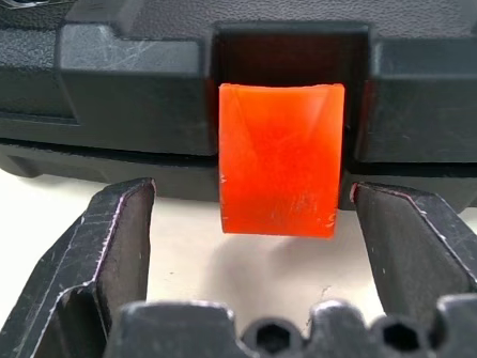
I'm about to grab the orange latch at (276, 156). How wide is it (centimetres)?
2.7 centimetres

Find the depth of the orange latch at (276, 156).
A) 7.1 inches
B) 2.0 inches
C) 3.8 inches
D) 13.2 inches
C

